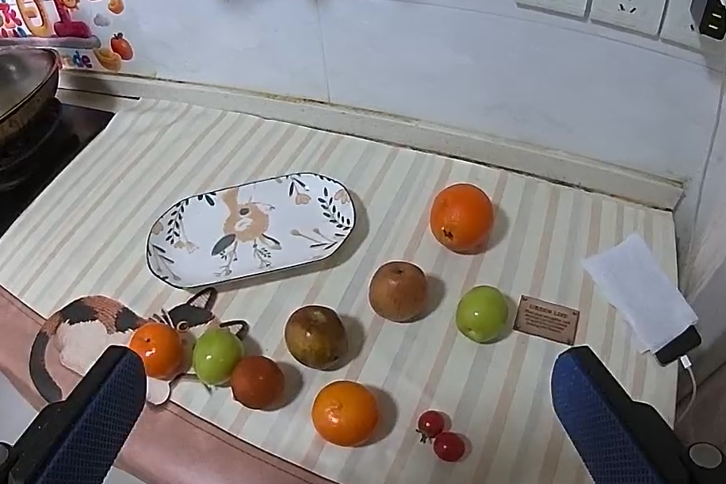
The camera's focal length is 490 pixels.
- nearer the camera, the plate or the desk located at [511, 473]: the desk
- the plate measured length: 28.0 cm
